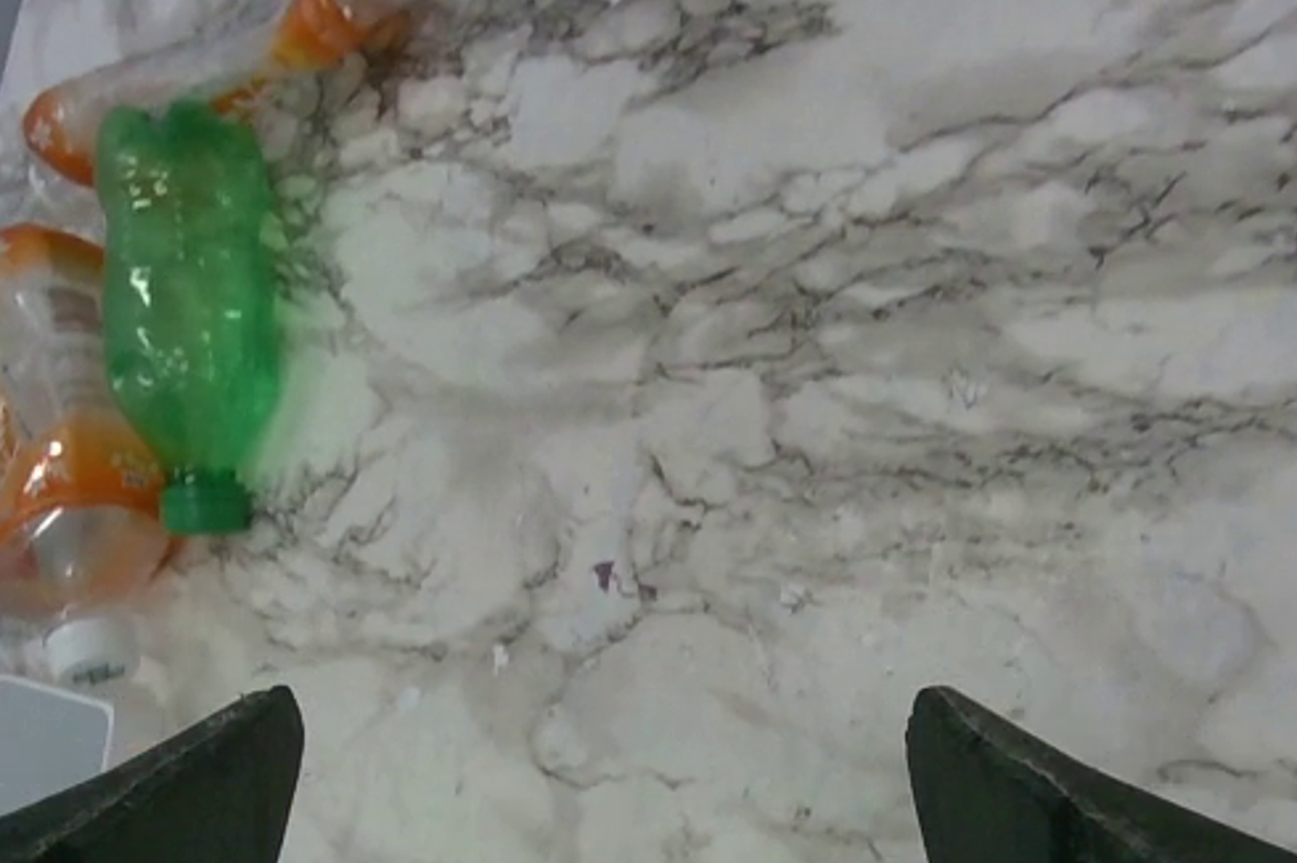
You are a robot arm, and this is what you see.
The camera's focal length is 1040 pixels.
Query: Would the test x < width / 2 evaluate to true for the green bottle at 183,176?
Result: yes
Query: Which side should I shove the orange bottle at 41,480 from, left or right, so it slides out of the frame across the more distant side edge?
Result: left
